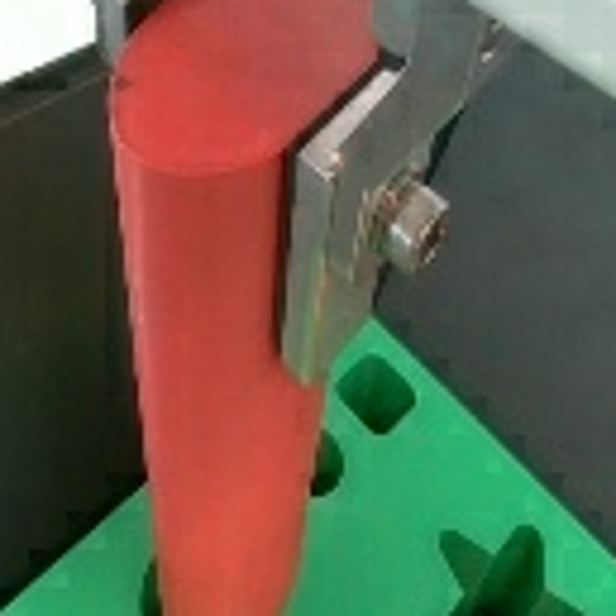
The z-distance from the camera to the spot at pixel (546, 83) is 36.0 centimeters.
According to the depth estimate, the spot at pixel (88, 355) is 27.9 centimeters from the camera.
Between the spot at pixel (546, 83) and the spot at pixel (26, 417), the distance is 25.4 centimeters.
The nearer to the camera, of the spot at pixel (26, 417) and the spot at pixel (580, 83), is the spot at pixel (26, 417).
